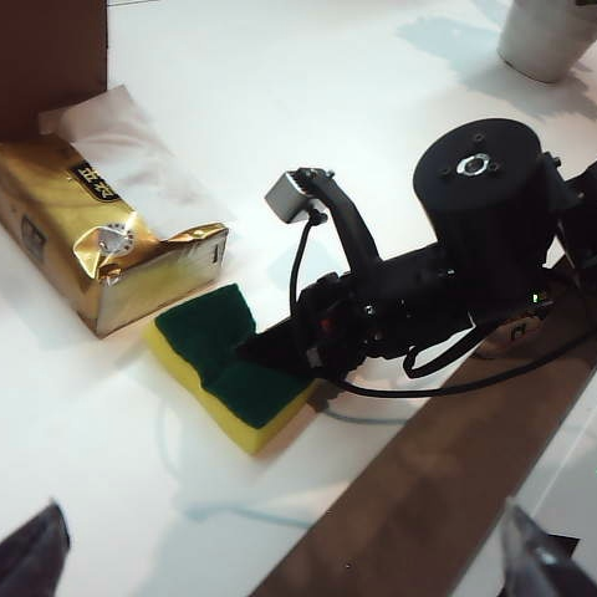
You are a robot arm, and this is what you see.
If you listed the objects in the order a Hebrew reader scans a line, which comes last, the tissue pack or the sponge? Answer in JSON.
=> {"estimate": "the tissue pack"}
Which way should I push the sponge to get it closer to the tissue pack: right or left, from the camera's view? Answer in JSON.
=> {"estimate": "left"}
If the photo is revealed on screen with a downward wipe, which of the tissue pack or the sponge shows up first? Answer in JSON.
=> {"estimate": "the tissue pack"}
